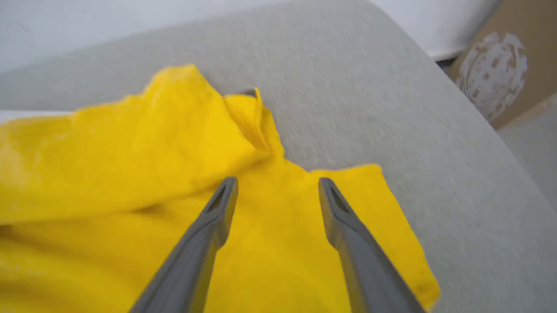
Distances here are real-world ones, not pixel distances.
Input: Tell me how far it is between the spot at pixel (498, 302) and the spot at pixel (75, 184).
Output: Around 301 mm
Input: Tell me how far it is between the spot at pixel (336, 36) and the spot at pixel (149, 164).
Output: Around 239 mm
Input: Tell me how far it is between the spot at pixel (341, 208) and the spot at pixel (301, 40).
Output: Around 221 mm
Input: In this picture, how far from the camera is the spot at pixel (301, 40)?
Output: Around 246 mm
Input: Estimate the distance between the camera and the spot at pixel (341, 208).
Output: Around 89 mm
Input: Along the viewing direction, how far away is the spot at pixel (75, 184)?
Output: Around 153 mm
